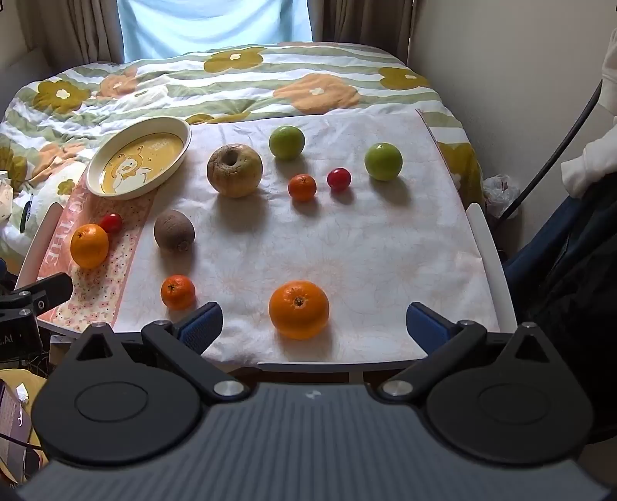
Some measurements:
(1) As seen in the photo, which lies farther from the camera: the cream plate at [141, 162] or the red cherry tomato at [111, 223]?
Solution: the cream plate
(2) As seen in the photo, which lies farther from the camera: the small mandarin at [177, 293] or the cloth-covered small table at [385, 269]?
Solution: the cloth-covered small table
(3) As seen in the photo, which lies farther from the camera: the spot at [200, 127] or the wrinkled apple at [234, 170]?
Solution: the spot at [200, 127]
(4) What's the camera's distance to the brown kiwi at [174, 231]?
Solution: 30.7cm
